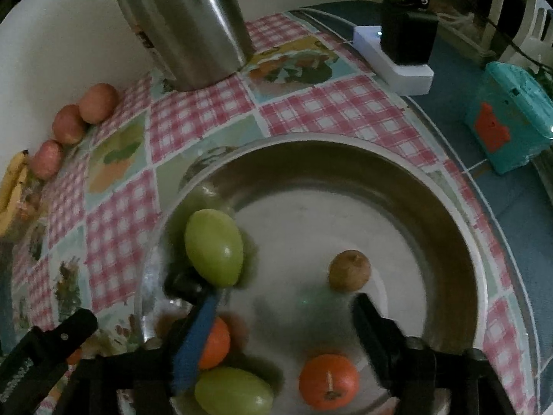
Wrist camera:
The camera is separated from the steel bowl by 17cm.
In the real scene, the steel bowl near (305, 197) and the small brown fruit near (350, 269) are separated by 7cm, point to point.
